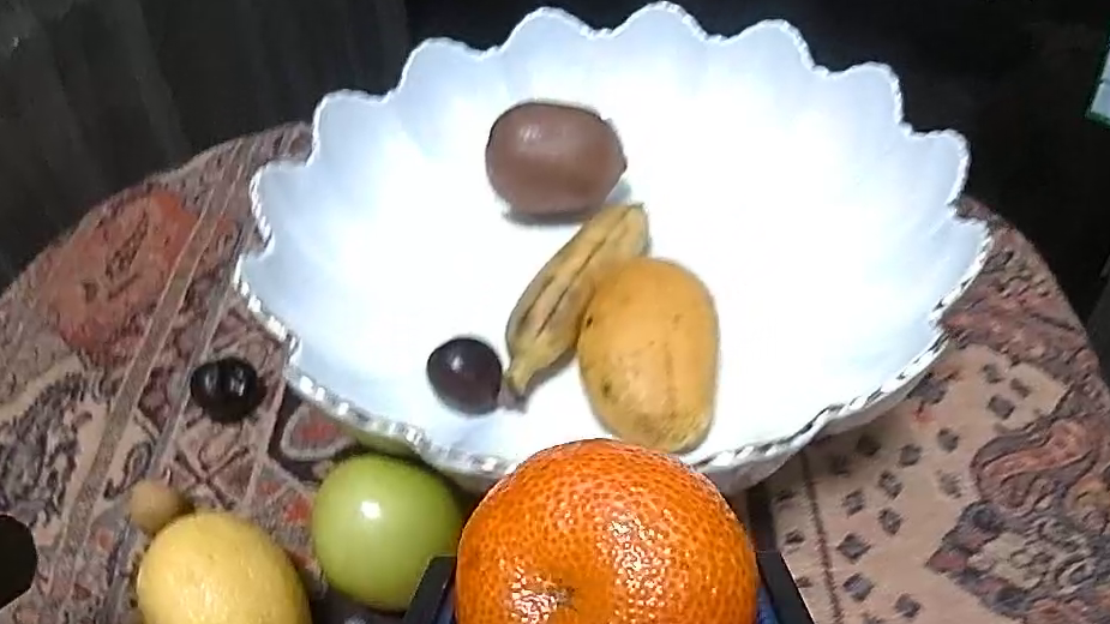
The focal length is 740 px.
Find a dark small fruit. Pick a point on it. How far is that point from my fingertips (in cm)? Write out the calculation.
Where the fingertips would meet: at (606, 582), depth ≈ 12.9 cm
Dark small fruit: at (462, 371), depth ≈ 25.7 cm
Ahead = object depth - fingertip depth = 25.7 - 12.9 = 12.8 cm
Right of the fingertips ≈ -4.9 cm
Down from the fingertips ≈ -3.9 cm
Distance = √(ahead² + right² + down²) = √(12.8² + (-4.9)² + (-3.9)²) = 14.2 cm
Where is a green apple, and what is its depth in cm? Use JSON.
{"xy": [383, 517], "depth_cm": 20.7}
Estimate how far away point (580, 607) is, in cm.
9.2
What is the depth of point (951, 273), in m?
0.232
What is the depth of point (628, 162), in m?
0.355
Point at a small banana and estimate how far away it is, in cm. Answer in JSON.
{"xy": [543, 328], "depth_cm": 26.5}
